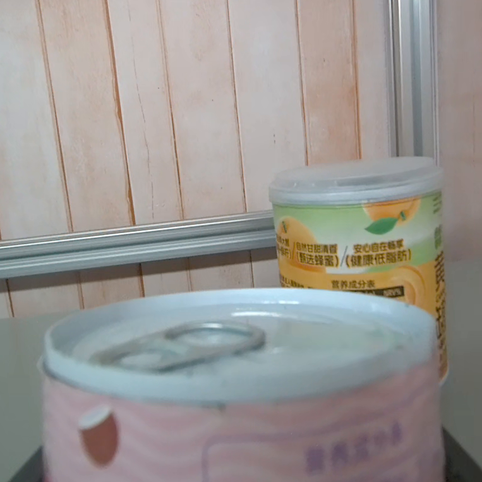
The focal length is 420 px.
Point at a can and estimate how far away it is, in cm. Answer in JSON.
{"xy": [357, 212], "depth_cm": 16.0}
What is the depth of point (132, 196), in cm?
44.1
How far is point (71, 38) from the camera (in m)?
0.419
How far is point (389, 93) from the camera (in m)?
0.420
